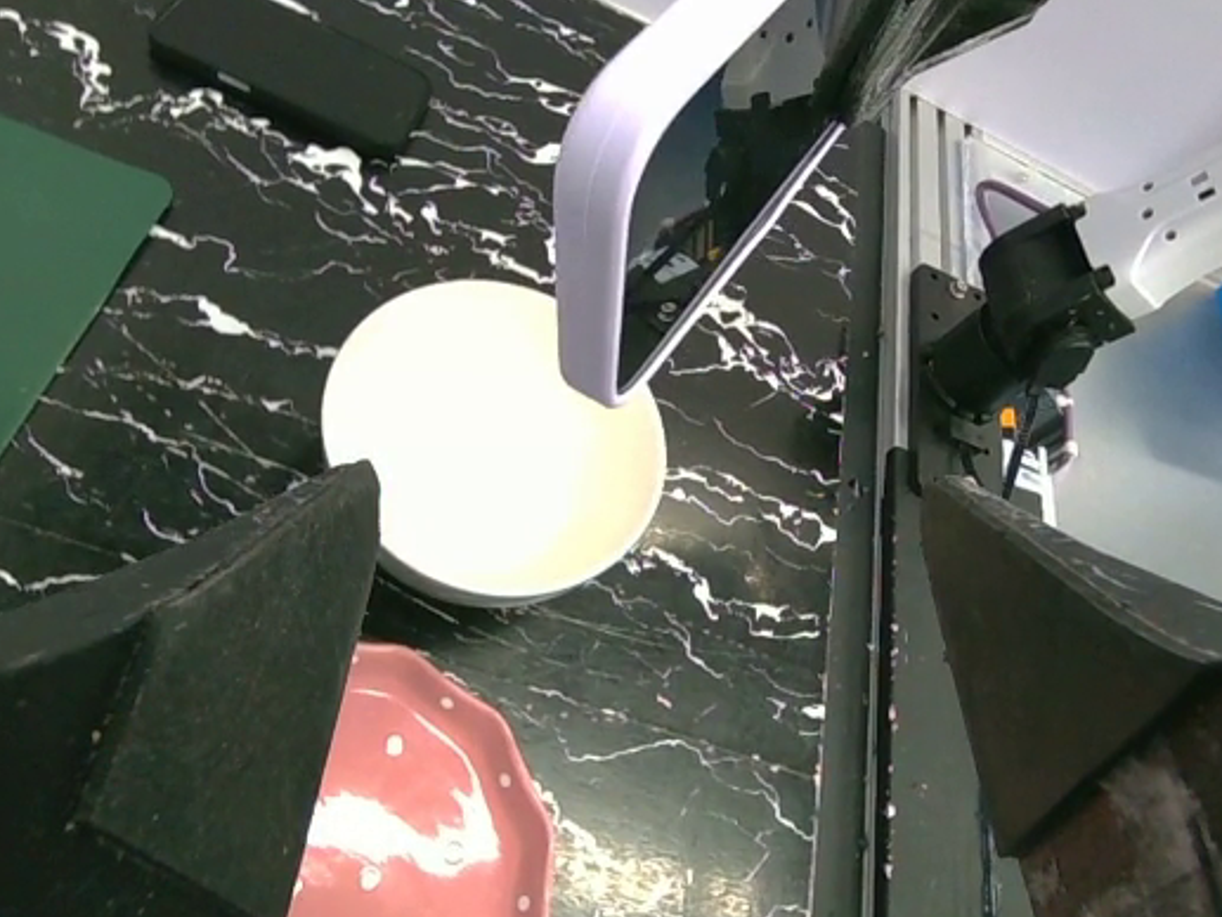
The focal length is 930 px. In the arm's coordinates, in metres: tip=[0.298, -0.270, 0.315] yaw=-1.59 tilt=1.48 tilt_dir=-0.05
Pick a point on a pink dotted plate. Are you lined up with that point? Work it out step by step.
Pink dotted plate: at (433, 826)
Going straight down, the gripper lands at: (381, 805)
Gap right in the picture ≈ 0.022 m
Gap up in the picture ≈ -0.006 m
Picture right, in the arm's axes = (cos(yaw), sin(yaw)) = (cos(-1.59), sin(-1.59)) = (-0.019, -1.000)
Picture up, in the arm's axes = (-sin(yaw), cos(yaw)) = (1.000, -0.019)
Move = gap right · picture right + gap up · picture up = 0.022 · (-0.019, -1.000) + (-0.006) · (1.000, -0.019) = (-0.006, -0.022) m
New position = tip + move = (0.298, -0.270) + (-0.006, -0.022) = (0.292, -0.292) m
Length of the move = √((-0.006)² + (-0.022)²) = 0.023 m
Lined up (within 0.02 m)? 0.023 ≥ 0.02, so no
